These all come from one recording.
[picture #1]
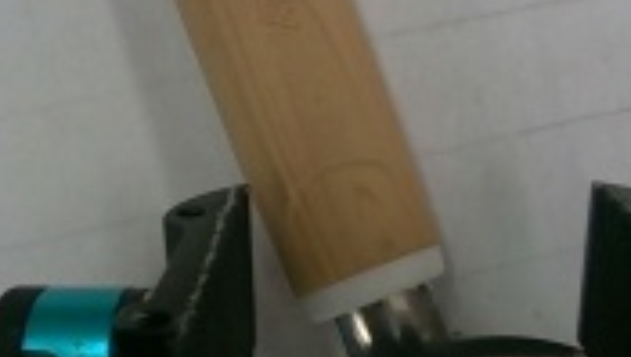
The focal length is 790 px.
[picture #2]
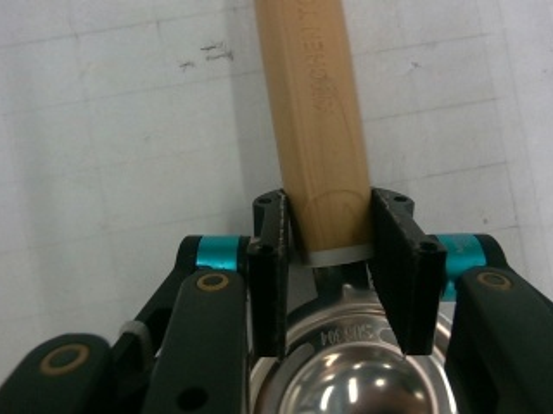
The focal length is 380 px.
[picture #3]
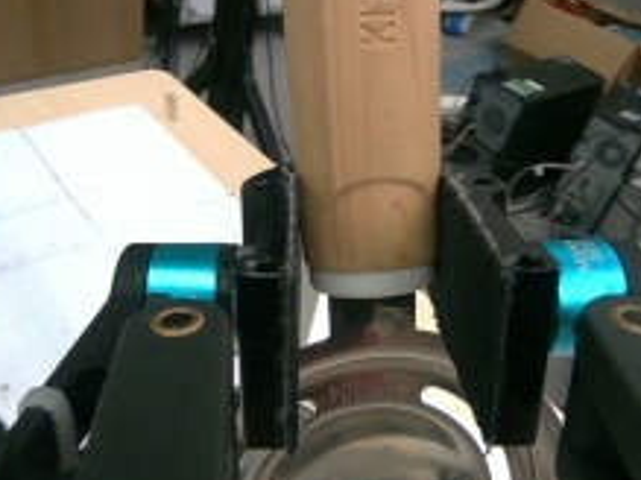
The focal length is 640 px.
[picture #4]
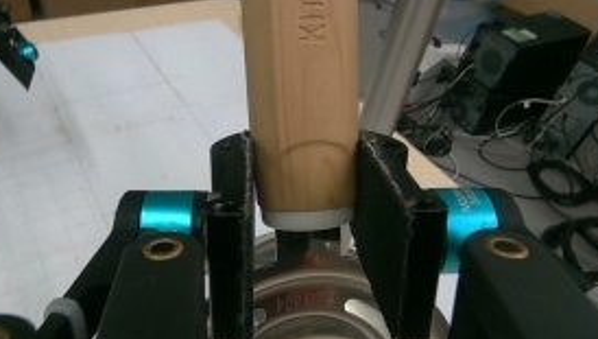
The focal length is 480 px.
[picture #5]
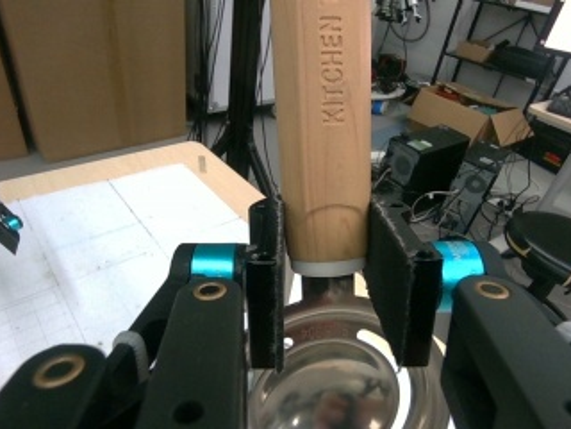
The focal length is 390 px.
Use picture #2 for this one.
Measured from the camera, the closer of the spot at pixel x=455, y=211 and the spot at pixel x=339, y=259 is the spot at pixel x=339, y=259.
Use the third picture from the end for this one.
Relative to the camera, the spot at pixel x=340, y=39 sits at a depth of 8 cm.
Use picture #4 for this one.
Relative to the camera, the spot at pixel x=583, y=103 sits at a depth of 155 cm.
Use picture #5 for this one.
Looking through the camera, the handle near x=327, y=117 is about 8 cm away.
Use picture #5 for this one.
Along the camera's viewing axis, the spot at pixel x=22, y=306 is 42 cm out.
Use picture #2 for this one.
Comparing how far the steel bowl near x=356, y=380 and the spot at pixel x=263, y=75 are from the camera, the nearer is the steel bowl near x=356, y=380.
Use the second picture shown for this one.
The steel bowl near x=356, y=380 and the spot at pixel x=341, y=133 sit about 6 cm from each other.
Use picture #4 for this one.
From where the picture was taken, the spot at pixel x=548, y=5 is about 233 cm away.
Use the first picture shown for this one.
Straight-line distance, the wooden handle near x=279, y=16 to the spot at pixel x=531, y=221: 5 cm.
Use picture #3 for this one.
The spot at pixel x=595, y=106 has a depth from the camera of 177 cm.
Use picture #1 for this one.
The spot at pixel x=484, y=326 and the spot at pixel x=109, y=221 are 6 cm apart.
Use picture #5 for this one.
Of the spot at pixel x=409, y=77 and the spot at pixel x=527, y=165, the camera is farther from the spot at pixel x=409, y=77.
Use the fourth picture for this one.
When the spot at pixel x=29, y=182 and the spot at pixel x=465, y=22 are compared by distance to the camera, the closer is the spot at pixel x=29, y=182.
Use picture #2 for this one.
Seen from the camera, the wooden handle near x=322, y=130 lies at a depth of 8 cm.
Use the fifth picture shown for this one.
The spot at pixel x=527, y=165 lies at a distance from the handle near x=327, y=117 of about 289 cm.
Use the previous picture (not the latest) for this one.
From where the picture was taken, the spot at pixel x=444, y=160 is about 164 cm away.
